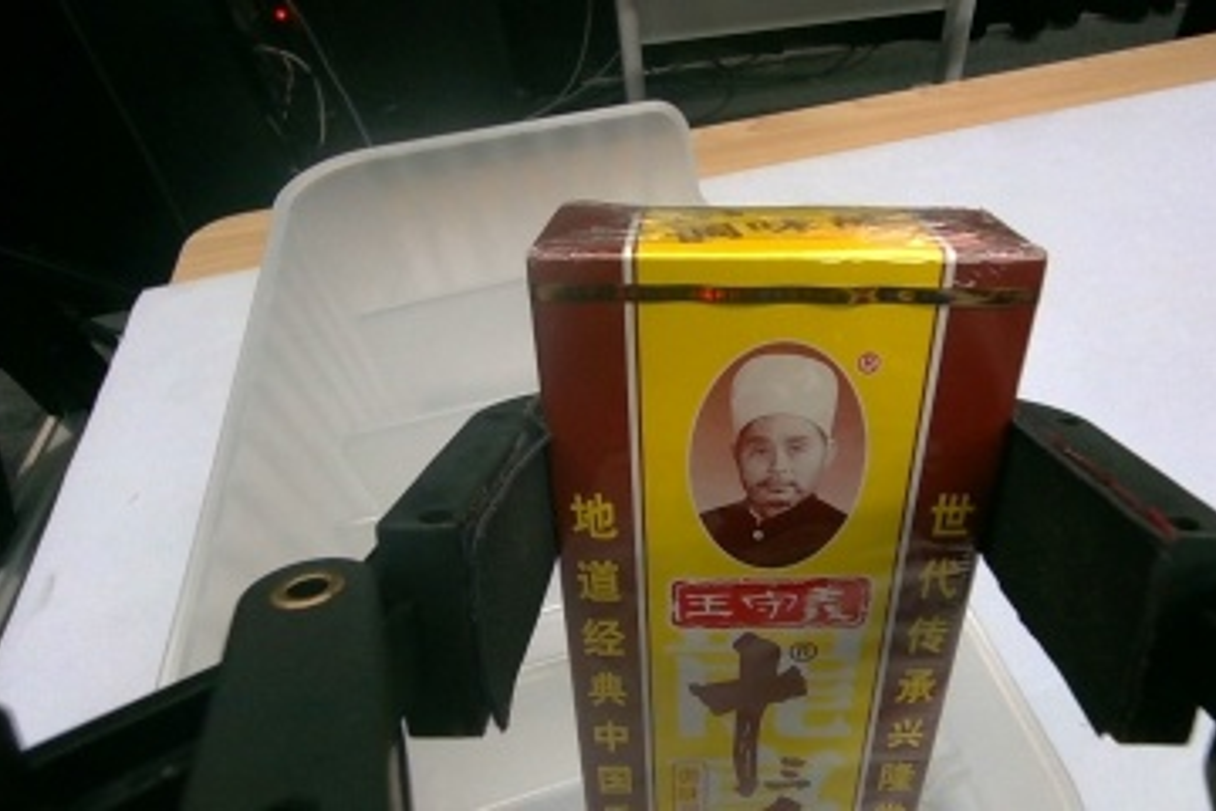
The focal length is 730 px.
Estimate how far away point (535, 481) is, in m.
0.084
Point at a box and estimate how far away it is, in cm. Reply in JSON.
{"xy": [781, 346], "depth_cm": 8.2}
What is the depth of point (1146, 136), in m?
0.382
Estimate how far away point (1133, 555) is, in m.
0.068
